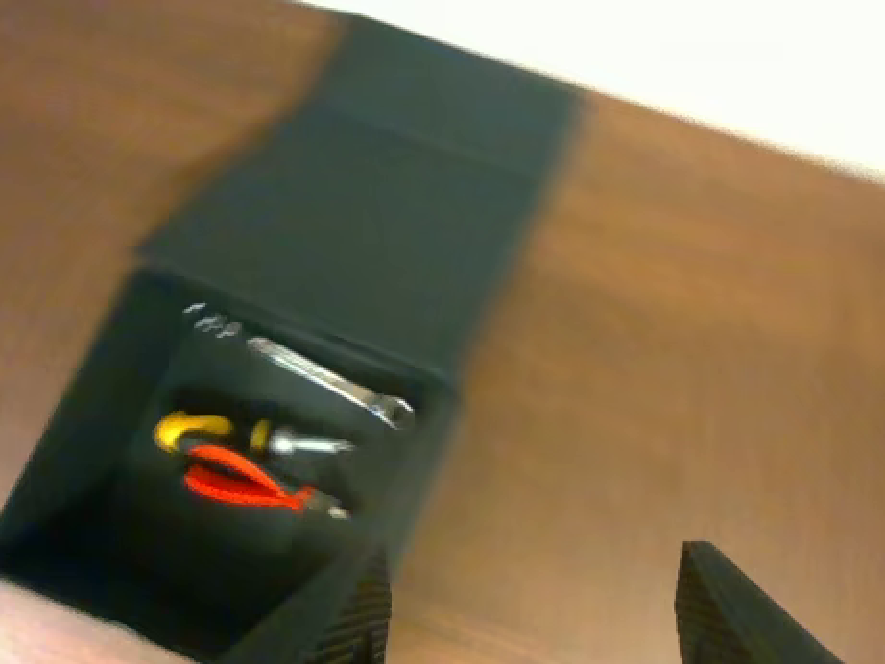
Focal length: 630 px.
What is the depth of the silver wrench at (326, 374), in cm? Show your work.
Physical span ≈ 12.1 cm
Opposite edges: (256, 336), (411, 421)
Span in the image = √((411 - 256)² + (421 - 336)²) = 177 px
Distance = focal length × physical span / span in the image = 630 × 12.1 / 177 = 43.1 cm
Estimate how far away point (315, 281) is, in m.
0.363
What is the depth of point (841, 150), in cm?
45.6
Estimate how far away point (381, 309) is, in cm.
35.9
